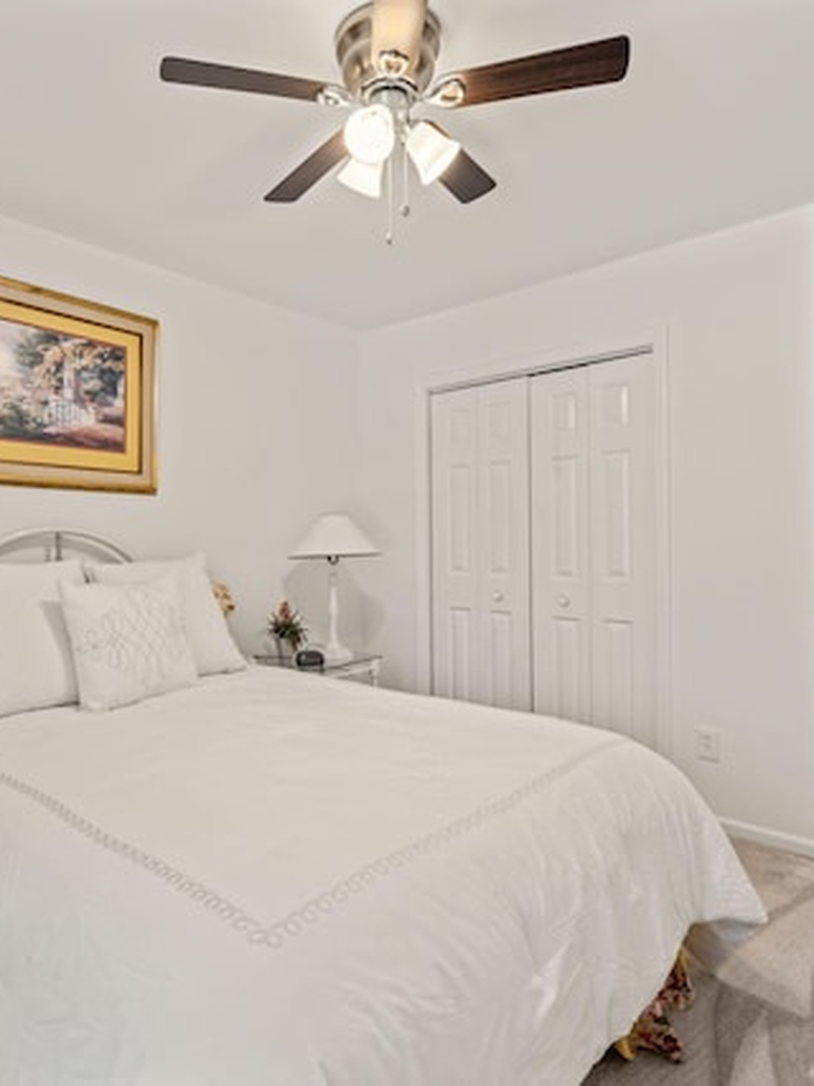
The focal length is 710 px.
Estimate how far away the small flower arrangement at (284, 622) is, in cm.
351.4
